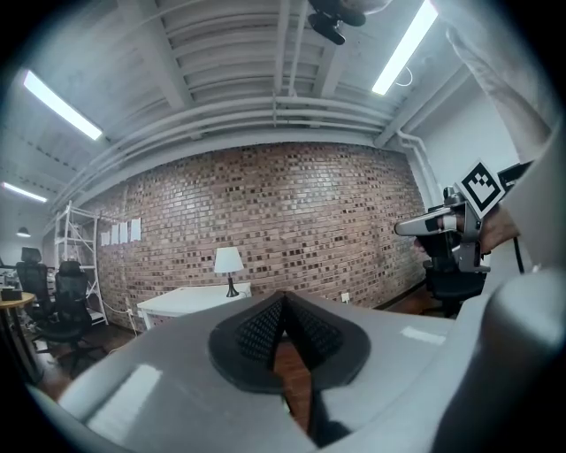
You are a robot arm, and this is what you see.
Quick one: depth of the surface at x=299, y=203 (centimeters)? 145.7 centimeters
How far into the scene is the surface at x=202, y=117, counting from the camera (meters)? 1.304 meters
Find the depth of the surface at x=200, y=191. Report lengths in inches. 54.3 inches
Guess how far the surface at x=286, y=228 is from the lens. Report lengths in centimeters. 139.7 centimeters
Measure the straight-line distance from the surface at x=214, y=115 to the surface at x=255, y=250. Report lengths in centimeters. 180.7 centimeters
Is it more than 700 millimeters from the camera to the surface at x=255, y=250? yes
